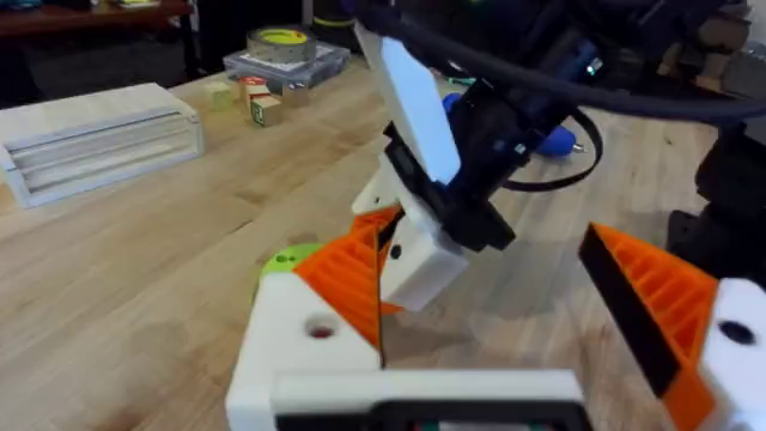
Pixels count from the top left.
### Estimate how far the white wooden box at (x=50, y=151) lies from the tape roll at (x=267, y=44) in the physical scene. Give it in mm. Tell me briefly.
approx 365 millimetres

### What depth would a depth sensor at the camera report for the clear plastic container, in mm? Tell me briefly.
Roughly 752 millimetres.

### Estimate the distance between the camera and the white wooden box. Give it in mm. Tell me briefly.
Looks like 427 millimetres.

